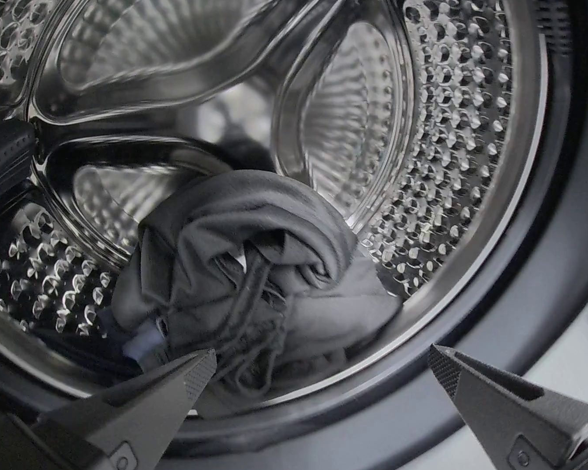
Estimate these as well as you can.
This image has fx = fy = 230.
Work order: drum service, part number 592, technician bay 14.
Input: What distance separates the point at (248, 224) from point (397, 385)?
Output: About 14 cm apart.
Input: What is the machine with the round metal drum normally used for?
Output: Washing or drying laundry.
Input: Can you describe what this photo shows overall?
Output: The view looks into a shiny, perforated metal drum, with a bundle of dark grey fabric lying at the bottom. Two dark gripper jaws reach in from the lower corners of the picture, one on each side.
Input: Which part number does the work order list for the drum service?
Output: The work order lists part number 592.
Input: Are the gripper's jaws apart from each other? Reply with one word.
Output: Yes
